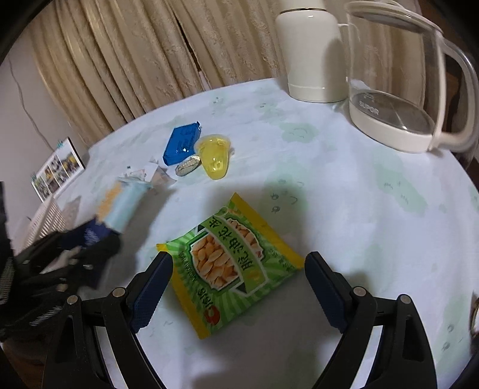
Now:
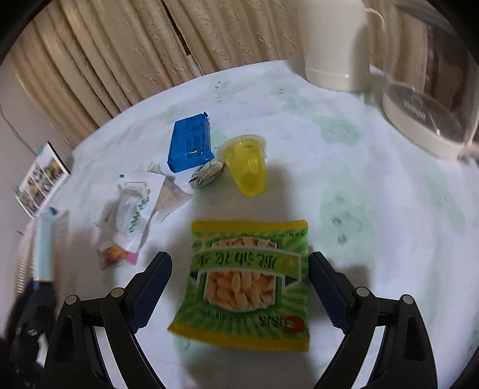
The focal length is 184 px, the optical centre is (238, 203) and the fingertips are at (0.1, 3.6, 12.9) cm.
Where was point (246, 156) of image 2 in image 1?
[214, 150]
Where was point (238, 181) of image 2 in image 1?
[206, 168]
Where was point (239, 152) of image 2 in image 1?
[209, 147]
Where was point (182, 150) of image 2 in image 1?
[174, 148]
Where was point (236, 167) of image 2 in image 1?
[205, 158]
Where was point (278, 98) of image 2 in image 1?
[259, 110]
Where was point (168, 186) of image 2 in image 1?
[159, 172]
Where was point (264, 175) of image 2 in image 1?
[227, 164]
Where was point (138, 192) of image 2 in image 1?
[138, 177]
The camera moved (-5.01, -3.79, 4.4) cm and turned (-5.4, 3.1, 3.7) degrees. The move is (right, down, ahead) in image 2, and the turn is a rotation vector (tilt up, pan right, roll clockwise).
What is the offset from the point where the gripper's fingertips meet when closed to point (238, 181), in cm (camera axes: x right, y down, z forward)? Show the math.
Same point in image 1: (206, 168)
Lens distortion: small
With the camera's turn undone = (206, 168) rotated by (5.4, -3.1, -3.7) degrees = (192, 152)
Disparity in x = 192 - 238 = -46 px
Pixels from centre = 192 - 238 = -46 px
Depth = (focal length * move right - pixels from centre * move ahead) / disparity = (184 * (-5.01) - (-46) * 4.4) / (-46) = (-921.84 - (-202.4)) / (-46) = -719.44 / (-46) = 15.6 cm
Right of the camera = (x - centre x) * depth / focal length = (238 - 238) * 15.6 / 184 = 0.0 cm
Down from the camera = (y - centre y) * depth / focal length = (181 - 203) * 15.6 / 184 = -1.9 cm
Offset = (right, down, depth) - fingertips = (0.0, -1.9, 15.6) - (0.1, 3.6, 12.9) = (-0.1, -5.5, 2.7) cm
If I closed now, would that point be between the fingertips? no
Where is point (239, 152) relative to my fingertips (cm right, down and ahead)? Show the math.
Same point in image 1: (209, 147)
Lens distortion: small
With the camera's turn undone = (209, 147) rotated by (5.4, -3.1, -3.7) degrees = (193, 129)
Disparity in x = 193 - 239 = -46 px
Pixels from centre = 193 - 238 = -45 px
Depth = (focal length * move right - pixels from centre * move ahead) / disparity = (184 * (-5.01) - (-45) * 4.4) / (-46) = (-921.84 - (-198)) / (-46) = -723.84 / (-46) = 15.7 cm
Right of the camera = (x - centre x) * depth / focal length = (239 - 238) * 15.7 / 184 = 0.1 cm
Down from the camera = (y - centre y) * depth / focal length = (152 - 203) * 15.7 / 184 = -4.4 cm
Offset = (right, down, depth) - fingertips = (0.1, -4.4, 15.7) - (0.1, 3.6, 12.9) = (0.0, -8.0, 2.8) cm
If I closed now, would that point be between the fingertips? no
